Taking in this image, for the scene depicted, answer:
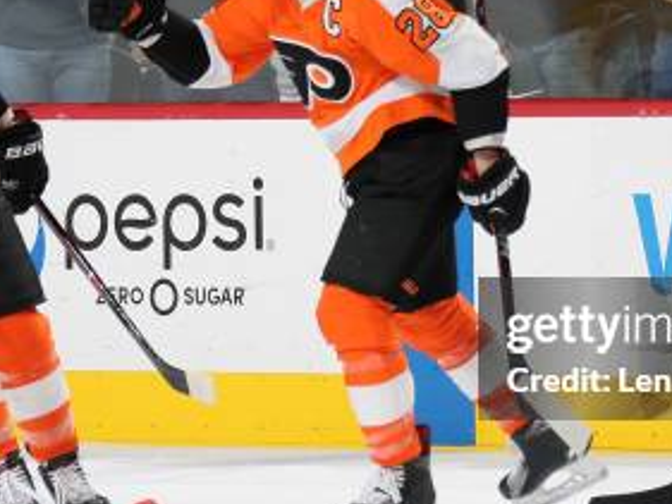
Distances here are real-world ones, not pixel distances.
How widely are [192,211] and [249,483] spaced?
1456mm

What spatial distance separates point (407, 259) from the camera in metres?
10.4

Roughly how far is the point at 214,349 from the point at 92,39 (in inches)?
44.1

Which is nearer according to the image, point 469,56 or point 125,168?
point 469,56

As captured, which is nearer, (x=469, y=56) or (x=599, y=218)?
(x=469, y=56)

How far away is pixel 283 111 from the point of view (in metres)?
13.8

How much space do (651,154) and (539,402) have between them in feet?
1.95

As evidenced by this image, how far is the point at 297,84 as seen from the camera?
35.3 feet

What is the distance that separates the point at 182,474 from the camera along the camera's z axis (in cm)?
1293

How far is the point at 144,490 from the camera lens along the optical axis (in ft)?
40.8

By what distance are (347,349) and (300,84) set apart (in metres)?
0.60

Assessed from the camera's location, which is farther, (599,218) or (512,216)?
(599,218)

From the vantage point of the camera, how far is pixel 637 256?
13250 mm

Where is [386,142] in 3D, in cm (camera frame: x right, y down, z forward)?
(9, -19, 1048)

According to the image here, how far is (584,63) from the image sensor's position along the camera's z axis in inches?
545

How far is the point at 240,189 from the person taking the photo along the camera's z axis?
13.8 m

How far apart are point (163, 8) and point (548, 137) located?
2.96 meters

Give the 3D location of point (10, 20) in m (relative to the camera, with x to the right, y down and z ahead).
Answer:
(-0.79, -0.56, 14.72)

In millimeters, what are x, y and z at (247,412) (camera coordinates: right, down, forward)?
(-201, 363, 13809)

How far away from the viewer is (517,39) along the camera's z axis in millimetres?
13980

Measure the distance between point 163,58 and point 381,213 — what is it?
54cm
